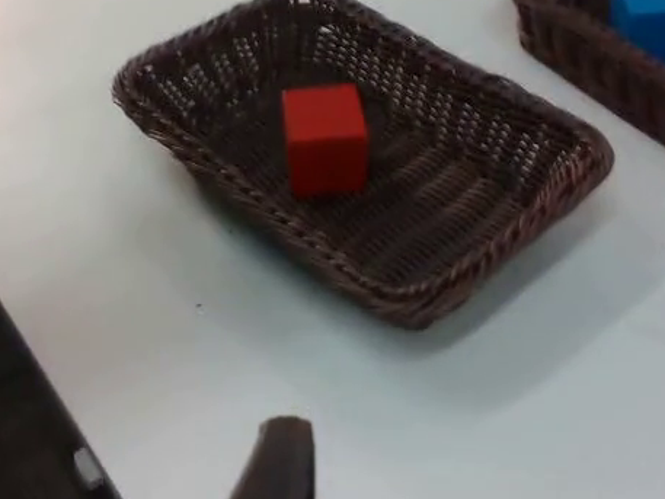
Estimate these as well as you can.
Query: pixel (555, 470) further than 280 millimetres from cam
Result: yes
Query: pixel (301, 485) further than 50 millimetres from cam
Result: yes
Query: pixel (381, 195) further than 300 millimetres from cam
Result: yes
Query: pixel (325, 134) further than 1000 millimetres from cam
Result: no
